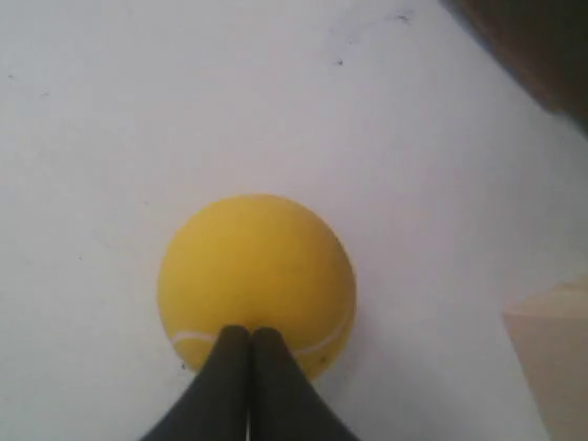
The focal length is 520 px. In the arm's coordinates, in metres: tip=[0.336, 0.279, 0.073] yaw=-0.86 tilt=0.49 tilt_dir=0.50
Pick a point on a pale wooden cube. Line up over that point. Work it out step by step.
Pale wooden cube: pixel (551, 357)
Spot straight below the gripper: (226, 343)
Error right in the picture ~ 0.109 m
Error up in the picture ~ -0.003 m
Picture right, in the arm's axes = (cos(yaw), sin(yaw)) = (cos(-0.86), sin(-0.86)) = (0.652, -0.758)
Picture up, in the arm's axes = (-sin(yaw), cos(yaw)) = (0.758, 0.652)
Move = error right * picture right + error up * picture up = 0.109 * (0.652, -0.758) + (-0.003) * (0.758, 0.652) = (0.069, -0.085) m
Target = tip + move = (0.336, 0.279) + (0.069, -0.085) = (0.405, 0.194) m
Distance to move = sqrt(0.069**2 + (-0.085)**2) = 0.109 m
Lined up already (within 0.02 m)? 0.109 >= 0.02, so no
